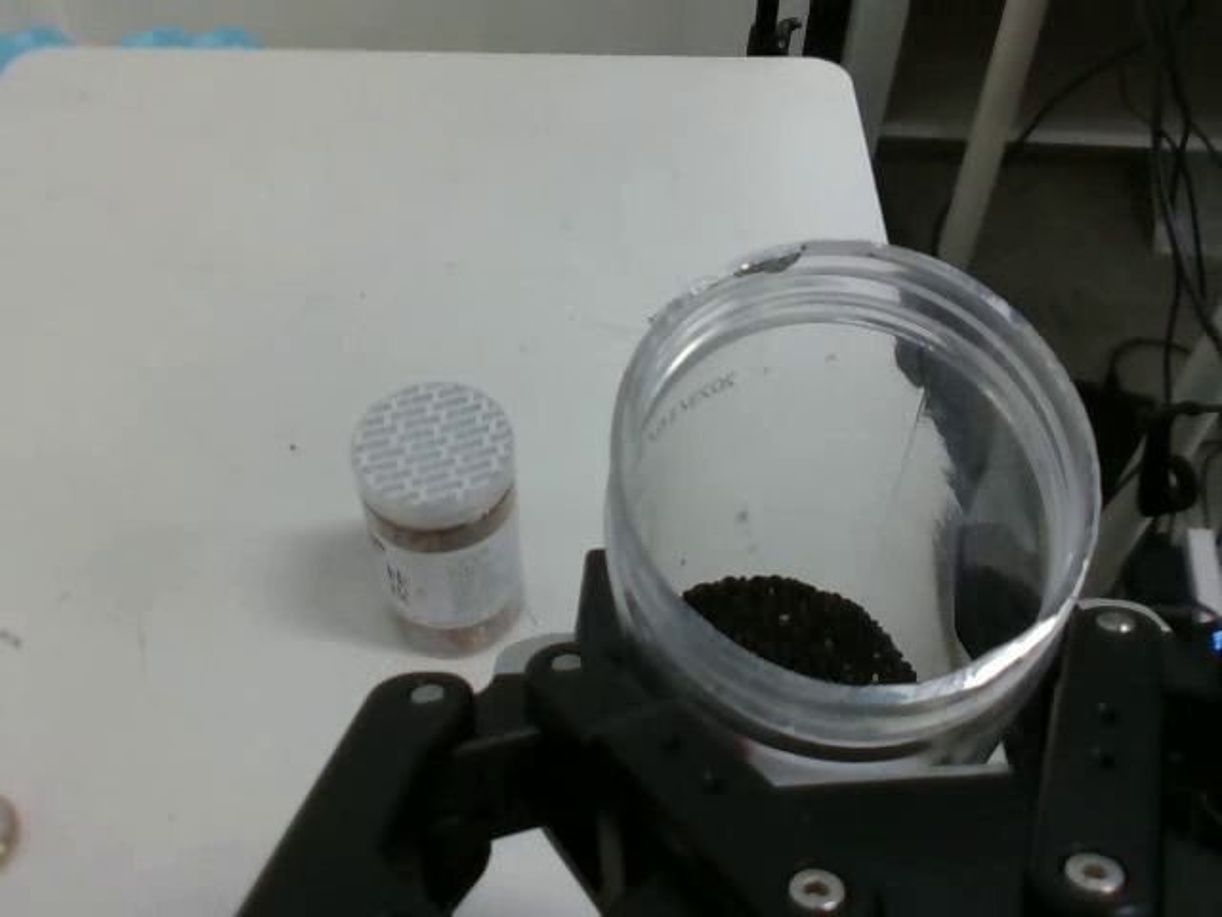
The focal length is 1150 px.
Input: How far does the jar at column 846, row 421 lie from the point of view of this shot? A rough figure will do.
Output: 196 mm
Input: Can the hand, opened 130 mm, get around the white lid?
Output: Yes
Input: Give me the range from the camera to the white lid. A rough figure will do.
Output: 451 mm
